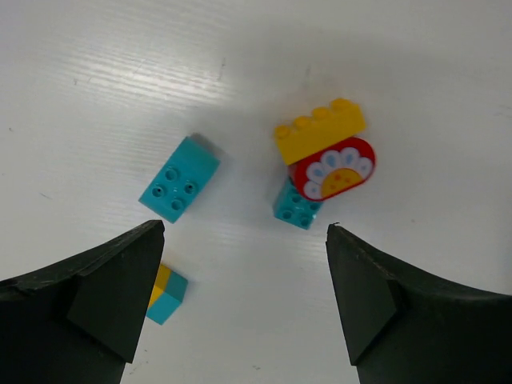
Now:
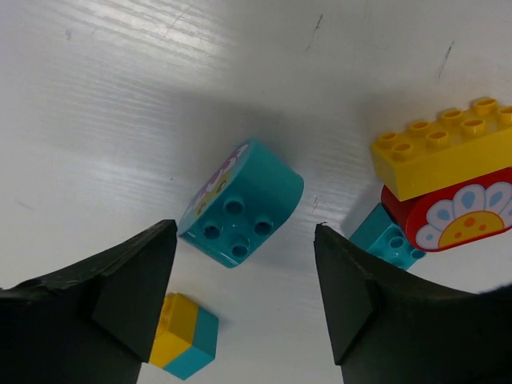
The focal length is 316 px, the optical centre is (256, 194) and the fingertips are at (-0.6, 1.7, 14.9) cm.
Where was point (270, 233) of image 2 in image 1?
[196, 192]
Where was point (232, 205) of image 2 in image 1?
[169, 174]
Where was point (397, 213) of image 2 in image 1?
[292, 177]
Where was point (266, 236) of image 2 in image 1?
[193, 194]
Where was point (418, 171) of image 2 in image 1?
[292, 144]
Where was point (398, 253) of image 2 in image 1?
[301, 207]
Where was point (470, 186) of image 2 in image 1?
[328, 151]
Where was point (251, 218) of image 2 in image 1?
[182, 182]
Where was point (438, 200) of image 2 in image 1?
[311, 162]
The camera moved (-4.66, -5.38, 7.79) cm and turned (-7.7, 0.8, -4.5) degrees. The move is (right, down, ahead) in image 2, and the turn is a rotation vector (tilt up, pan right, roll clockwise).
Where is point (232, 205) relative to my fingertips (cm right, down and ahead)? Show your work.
Same point in image 1: (169, 174)
Lens distortion: small
Corrected for the turn = (169, 174) rotated by (7.7, -0.8, 4.5) degrees = (166, 123)
Disparity in y = 123 - 205 = -82 px
Pixels from centre = 123 - 194 = -71 px
Depth = (focal length * move down - pixels from centre * move ahead) / disparity = (316 * (-5.38) - (-71) * 7.79) / (-82) = (-1700.08 - (-553.09)) / (-82) = -1146.99 / (-82) = 14.0 cm
Right of the camera = (x - centre x) * depth / focal length = (232 - 256) * 14.0 / 316 = -1.1 cm
Down from the camera = (y - centre y) * depth / focal length = (205 - 194) * 14.0 / 316 = 0.5 cm
Offset = (right, down, depth) - fingertips = (-1.1, 0.5, 14.0) - (-0.6, 1.7, 14.9) = (-0.5, -1.2, -0.9) cm
If I closed now, would that point be between the fingertips? maybe
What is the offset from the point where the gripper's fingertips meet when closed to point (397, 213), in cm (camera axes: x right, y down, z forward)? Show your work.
Same point in image 1: (292, 177)
Lens distortion: small
Corrected for the turn = (292, 177) rotated by (7.7, -0.8, 4.5) degrees = (291, 137)
Disparity in x = 291 - 397 = -106 px
Pixels from centre = 291 - 256 = 35 px
Depth = (focal length * move right - pixels from centre * move ahead) / disparity = (316 * (-4.66) - 35 * 7.79) / (-106) = (-1472.56 - 272.65) / (-106) = -1745.21 / (-106) = 16.5 cm
Right of the camera = (x - centre x) * depth / focal length = (397 - 256) * 16.5 / 316 = 7.4 cm
Down from the camera = (y - centre y) * depth / focal length = (213 - 194) * 16.5 / 316 = 1.0 cm
Offset = (right, down, depth) - fingertips = (7.4, 1.0, 16.5) - (-0.6, 1.7, 14.9) = (8.0, -0.7, 1.6) cm
If I closed now, would that point be between the fingertips? no
